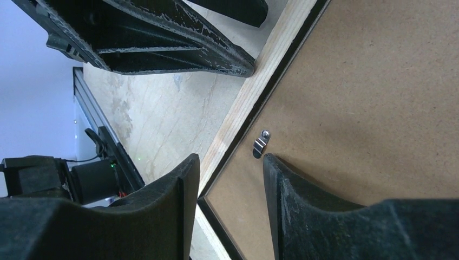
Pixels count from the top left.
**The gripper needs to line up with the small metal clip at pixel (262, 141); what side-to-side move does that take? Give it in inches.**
right 0.8 inches

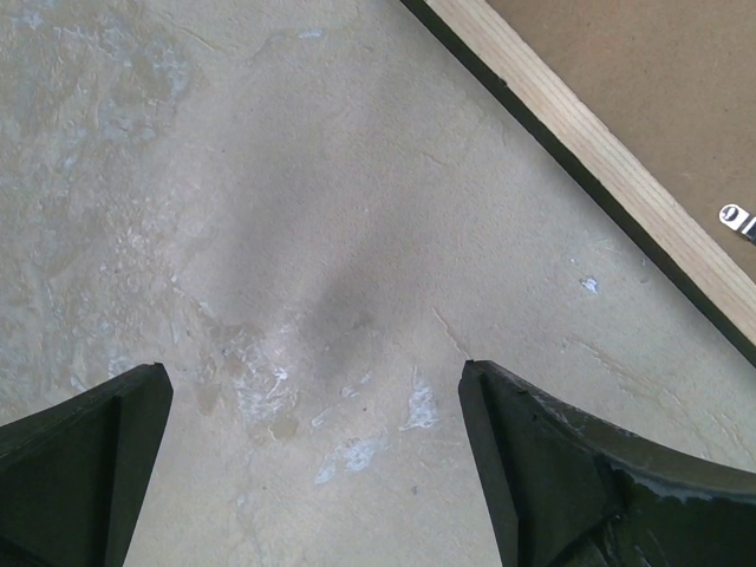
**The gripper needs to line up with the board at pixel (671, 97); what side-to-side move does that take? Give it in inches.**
right 5.1 inches

